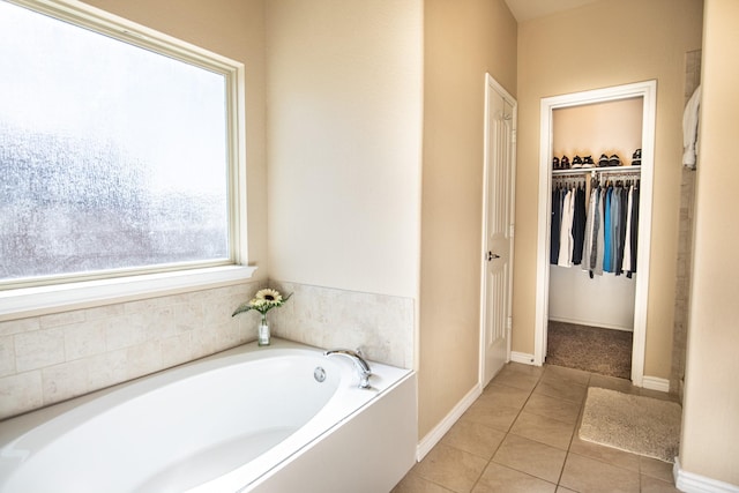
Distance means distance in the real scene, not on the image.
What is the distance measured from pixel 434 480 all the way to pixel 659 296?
2.09 meters

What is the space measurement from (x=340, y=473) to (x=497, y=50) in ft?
9.14

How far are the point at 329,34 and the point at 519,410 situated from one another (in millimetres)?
2520

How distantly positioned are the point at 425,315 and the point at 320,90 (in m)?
1.35

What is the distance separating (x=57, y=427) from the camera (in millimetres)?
1430

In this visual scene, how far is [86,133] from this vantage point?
67.0 inches

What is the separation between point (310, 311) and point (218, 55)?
151cm

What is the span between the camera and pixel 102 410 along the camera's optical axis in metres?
1.56

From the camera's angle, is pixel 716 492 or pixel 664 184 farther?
pixel 664 184

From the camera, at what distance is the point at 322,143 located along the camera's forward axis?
2195 mm

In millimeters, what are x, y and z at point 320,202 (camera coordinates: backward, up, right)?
(-2234, 249, -278)

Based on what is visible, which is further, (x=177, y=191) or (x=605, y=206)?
(x=605, y=206)

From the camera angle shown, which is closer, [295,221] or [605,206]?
[295,221]

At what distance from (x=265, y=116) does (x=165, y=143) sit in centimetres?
64

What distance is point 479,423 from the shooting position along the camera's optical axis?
236cm

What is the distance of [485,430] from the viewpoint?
2285 mm

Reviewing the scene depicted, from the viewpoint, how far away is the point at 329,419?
59.9 inches

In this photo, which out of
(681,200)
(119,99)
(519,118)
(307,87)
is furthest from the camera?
(519,118)

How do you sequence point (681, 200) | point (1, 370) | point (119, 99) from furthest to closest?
point (681, 200)
point (119, 99)
point (1, 370)

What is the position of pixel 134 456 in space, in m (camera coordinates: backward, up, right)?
(-1.61, -0.86, -0.96)

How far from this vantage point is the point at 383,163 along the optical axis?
6.51 ft

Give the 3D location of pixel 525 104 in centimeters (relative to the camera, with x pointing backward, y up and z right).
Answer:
(-319, 115, 127)

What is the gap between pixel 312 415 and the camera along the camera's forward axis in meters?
2.04
